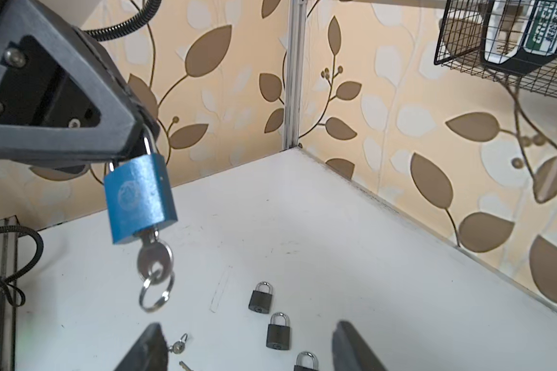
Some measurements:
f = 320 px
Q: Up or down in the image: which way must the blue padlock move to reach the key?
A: down
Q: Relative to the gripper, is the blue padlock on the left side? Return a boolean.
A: True
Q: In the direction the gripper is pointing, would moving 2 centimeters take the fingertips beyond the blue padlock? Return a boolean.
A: False
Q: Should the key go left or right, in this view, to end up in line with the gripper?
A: right
